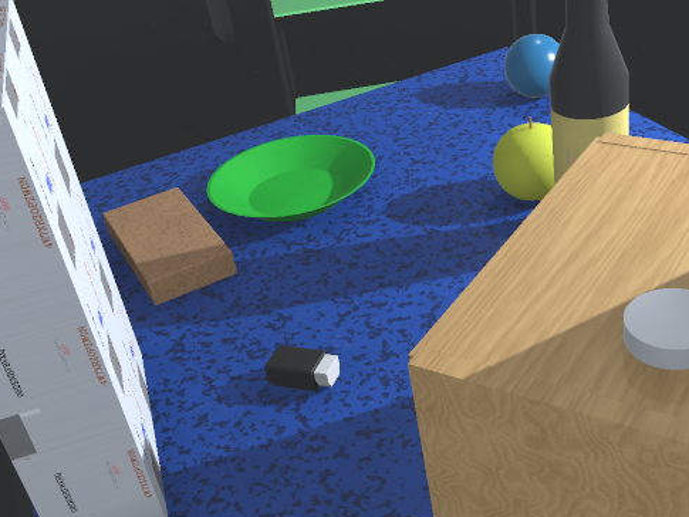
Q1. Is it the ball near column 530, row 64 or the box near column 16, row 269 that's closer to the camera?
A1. the box

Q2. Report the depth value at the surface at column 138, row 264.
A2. 0.821 m

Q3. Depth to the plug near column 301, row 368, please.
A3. 0.676 m

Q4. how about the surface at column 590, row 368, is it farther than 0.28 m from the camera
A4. yes

